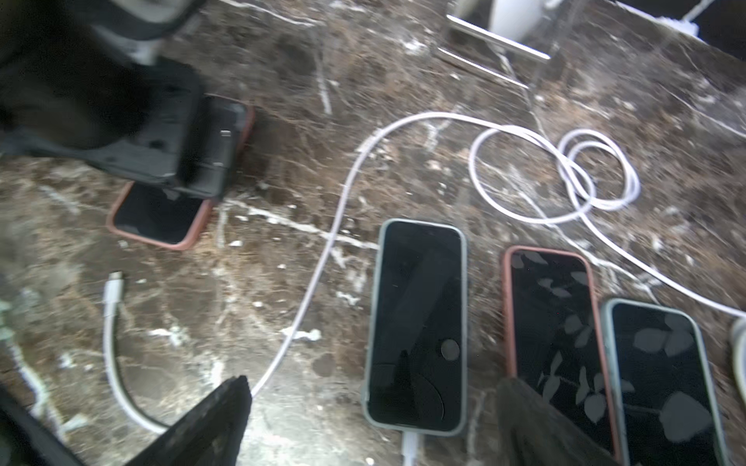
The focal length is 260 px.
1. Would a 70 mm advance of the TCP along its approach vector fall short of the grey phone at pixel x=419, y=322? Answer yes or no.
yes
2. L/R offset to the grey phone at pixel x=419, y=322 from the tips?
38 mm right or so.
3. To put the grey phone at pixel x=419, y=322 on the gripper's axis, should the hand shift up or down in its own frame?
It's down in the gripper's frame.
